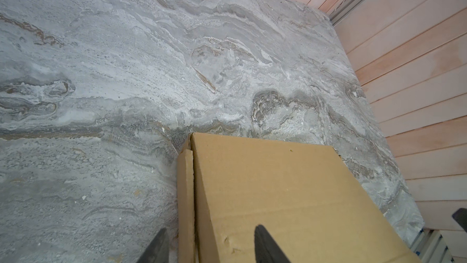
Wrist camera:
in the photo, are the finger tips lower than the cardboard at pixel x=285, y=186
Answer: Yes
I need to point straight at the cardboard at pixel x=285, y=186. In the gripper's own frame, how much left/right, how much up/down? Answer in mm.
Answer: Right by 89 mm, down by 55 mm
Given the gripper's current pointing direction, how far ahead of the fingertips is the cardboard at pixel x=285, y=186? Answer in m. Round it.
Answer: 0.10 m
